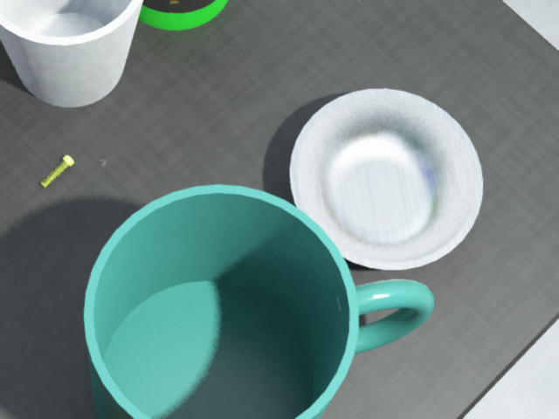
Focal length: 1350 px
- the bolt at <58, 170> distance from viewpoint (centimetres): 55.8
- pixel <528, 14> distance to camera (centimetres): 165.3
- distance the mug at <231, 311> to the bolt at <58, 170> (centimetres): 9.3
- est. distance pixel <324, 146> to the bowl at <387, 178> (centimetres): 3.1
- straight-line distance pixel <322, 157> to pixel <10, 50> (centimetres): 13.5
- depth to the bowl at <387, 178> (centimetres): 57.1
